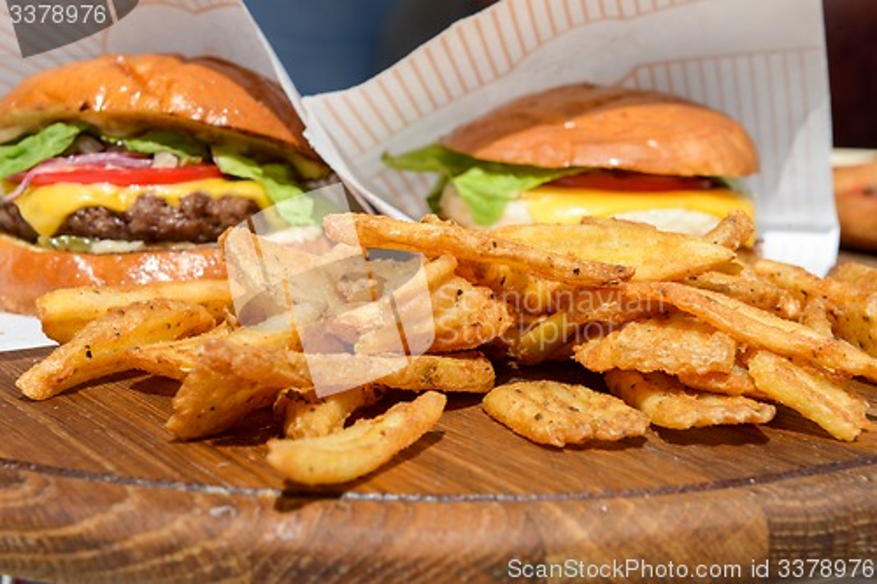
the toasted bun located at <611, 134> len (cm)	11
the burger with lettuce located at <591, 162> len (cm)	13
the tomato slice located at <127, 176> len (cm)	6
